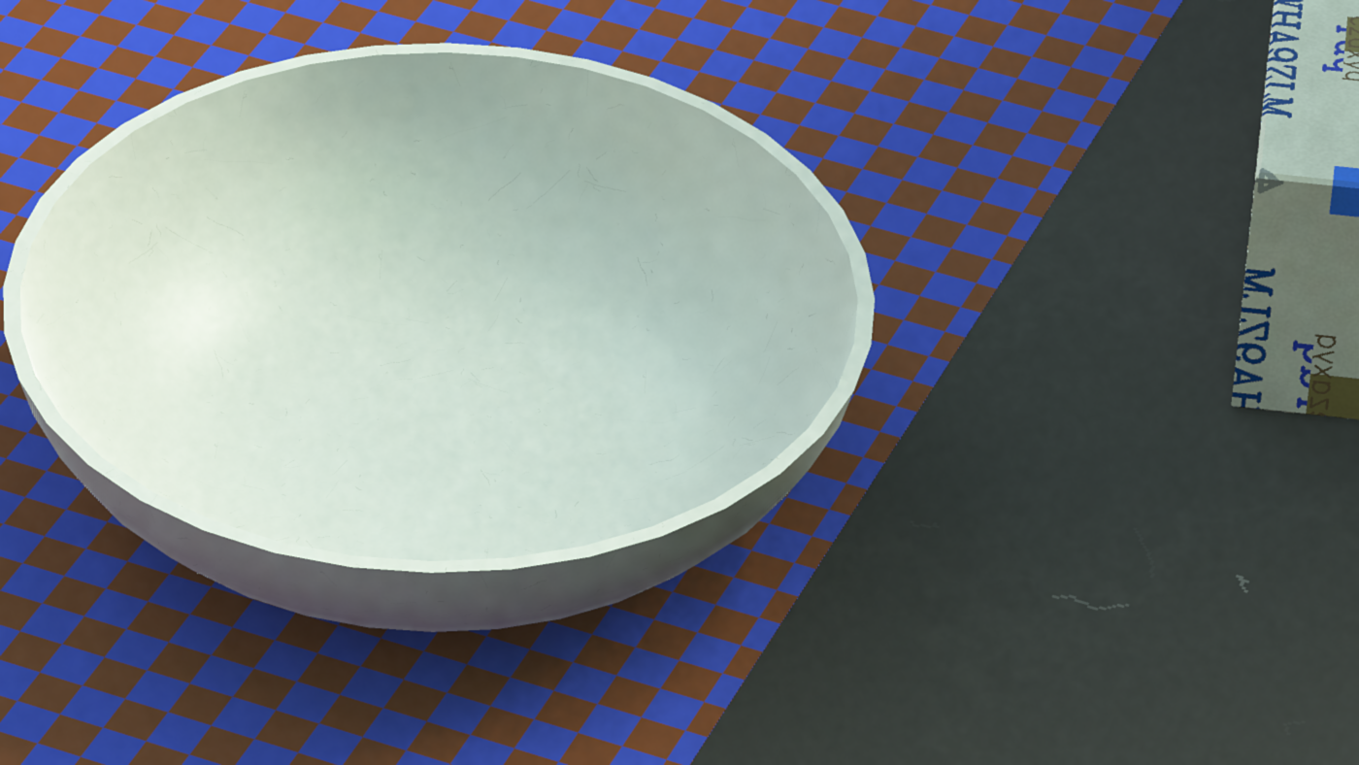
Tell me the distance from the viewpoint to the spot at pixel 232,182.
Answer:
44.5 inches.
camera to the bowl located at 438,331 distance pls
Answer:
44.5 inches.
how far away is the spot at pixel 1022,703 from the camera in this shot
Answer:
41.6 inches.
